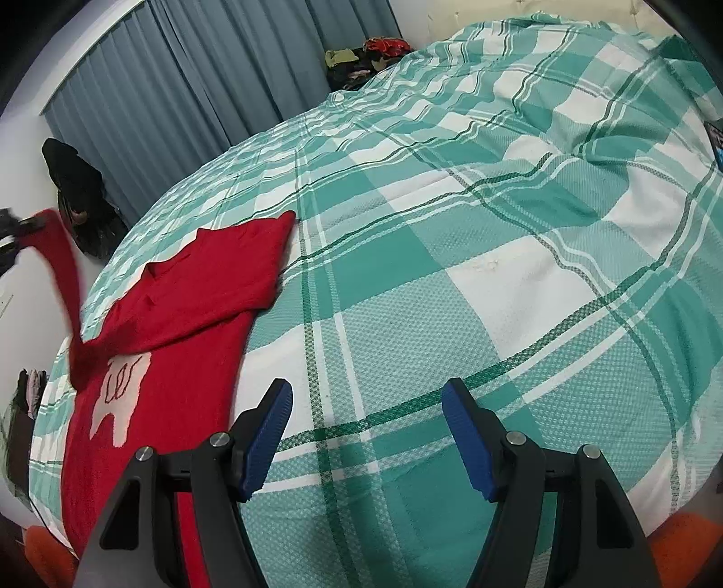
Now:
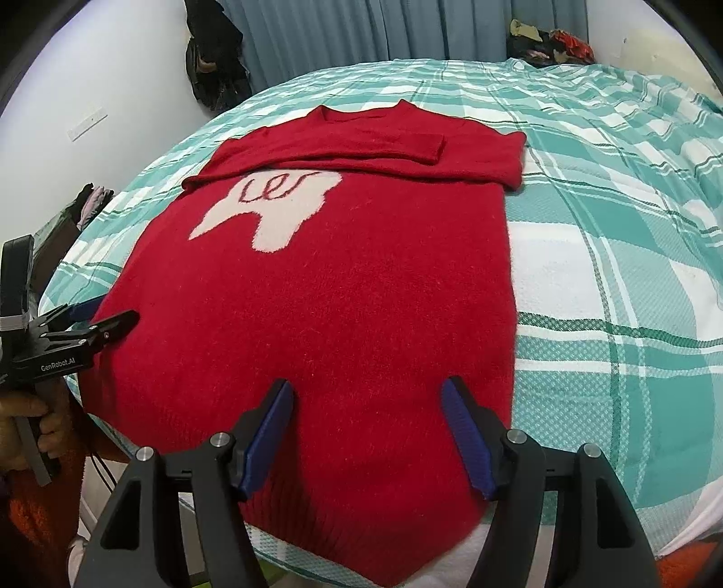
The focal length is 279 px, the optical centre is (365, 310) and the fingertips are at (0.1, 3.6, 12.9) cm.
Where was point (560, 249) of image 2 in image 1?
[278, 369]
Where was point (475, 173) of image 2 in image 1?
[227, 311]
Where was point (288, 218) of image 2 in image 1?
[125, 415]
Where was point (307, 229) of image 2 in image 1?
[133, 423]
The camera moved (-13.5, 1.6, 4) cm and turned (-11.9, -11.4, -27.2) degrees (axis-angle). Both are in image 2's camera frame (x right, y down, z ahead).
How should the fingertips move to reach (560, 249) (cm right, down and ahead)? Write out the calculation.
In image 1: (278, 369)
Lens distortion: too large to triangulate
Depth by eye: about 13.1 cm
Right of the camera: about 11.4 cm
Down from the camera: about -3.6 cm
Offset = (right, down, depth) - fingertips = (11.4, -3.6, 13.1) - (0.1, 3.6, 12.9) = (11.3, -7.2, 0.2) cm
If I closed now, would that point be between the fingertips? no
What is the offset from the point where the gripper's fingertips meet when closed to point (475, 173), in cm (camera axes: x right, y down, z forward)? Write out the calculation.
In image 1: (227, 311)
Lens distortion: too large to triangulate
Depth by eye: about 18.2 cm
Right of the camera: about 8.4 cm
Down from the camera: about -10.5 cm
Offset = (right, down, depth) - fingertips = (8.4, -10.5, 18.2) - (0.1, 3.6, 12.9) = (8.3, -14.1, 5.3) cm
If I closed now, would that point be between the fingertips? no
